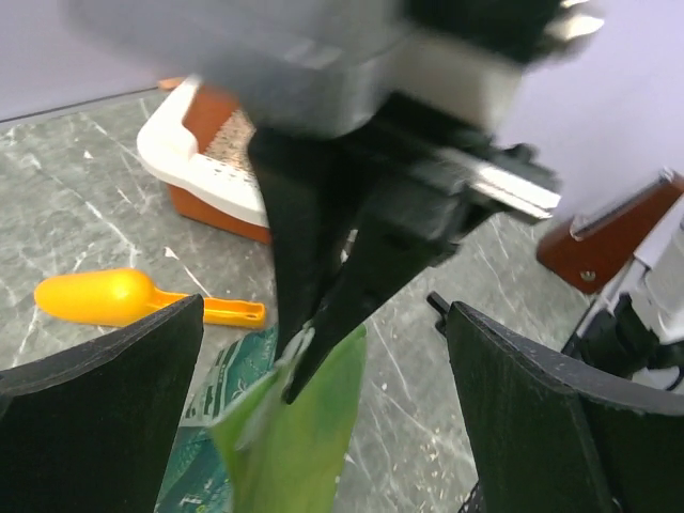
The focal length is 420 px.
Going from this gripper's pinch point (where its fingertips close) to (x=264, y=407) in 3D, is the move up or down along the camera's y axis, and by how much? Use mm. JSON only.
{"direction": "down", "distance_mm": 37}

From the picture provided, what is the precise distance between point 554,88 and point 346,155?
2.499 ft

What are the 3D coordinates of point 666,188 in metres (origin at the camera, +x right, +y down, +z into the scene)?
(0.420, -0.091, 0.533)

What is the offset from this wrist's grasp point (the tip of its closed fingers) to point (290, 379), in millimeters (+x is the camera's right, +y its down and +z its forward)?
(-14, 29, 14)

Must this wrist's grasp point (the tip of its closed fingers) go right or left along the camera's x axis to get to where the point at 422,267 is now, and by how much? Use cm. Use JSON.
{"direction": "right", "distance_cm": 2.7}

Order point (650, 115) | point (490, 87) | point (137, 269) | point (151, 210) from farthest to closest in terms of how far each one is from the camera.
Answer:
point (650, 115) > point (151, 210) > point (137, 269) > point (490, 87)

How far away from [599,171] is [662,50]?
19.4 cm

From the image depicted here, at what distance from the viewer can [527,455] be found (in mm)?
84

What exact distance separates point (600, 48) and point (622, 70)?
1.89 inches

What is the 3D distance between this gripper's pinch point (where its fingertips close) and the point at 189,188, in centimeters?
33.4

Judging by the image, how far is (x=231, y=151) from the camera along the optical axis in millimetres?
601

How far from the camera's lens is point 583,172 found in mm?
743

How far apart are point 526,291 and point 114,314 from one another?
1.790 ft

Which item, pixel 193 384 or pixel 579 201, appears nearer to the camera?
pixel 193 384

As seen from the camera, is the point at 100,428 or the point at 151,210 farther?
the point at 151,210

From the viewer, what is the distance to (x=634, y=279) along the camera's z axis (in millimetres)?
708

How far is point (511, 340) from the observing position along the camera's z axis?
10.4 centimetres

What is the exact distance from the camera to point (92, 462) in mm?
84

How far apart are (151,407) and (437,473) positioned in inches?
15.47

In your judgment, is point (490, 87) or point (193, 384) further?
point (193, 384)

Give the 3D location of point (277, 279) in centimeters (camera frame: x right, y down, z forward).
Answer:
(-2.1, 0.7, 13.8)

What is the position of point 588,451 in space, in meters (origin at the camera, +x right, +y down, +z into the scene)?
(0.038, 0.030, 0.064)

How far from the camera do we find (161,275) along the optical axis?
18.80 inches

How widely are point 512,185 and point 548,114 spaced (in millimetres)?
760

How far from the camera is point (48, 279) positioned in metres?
0.429

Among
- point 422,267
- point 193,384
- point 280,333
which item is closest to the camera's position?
point 422,267

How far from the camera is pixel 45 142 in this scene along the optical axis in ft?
1.801
